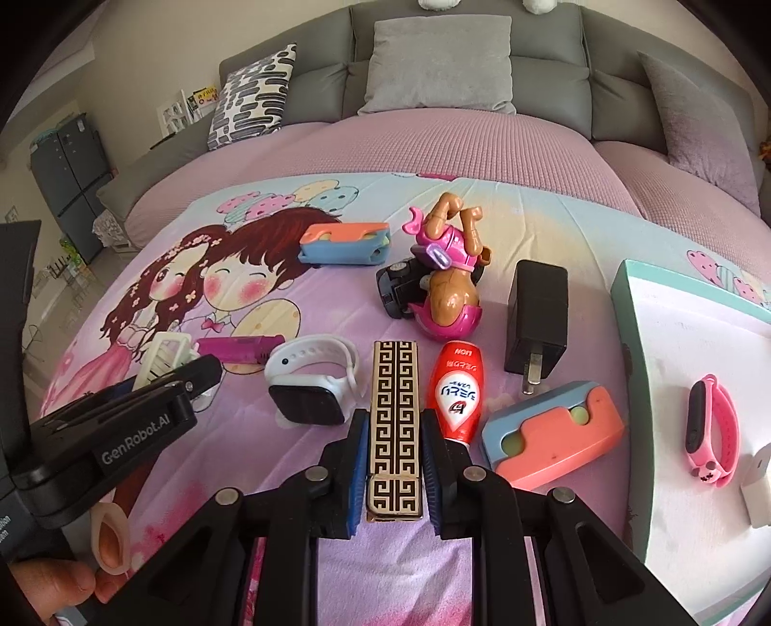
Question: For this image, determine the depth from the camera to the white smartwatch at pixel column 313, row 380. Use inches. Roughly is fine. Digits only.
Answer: 5

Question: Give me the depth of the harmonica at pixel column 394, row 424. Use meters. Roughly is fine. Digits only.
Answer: 0.11

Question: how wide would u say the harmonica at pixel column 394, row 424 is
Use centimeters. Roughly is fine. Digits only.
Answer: 2

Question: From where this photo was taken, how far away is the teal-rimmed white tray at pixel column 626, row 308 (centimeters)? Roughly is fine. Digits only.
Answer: 14

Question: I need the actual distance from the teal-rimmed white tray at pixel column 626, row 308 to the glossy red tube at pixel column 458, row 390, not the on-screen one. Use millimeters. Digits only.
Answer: 119

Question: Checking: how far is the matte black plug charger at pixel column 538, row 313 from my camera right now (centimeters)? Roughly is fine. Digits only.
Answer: 13

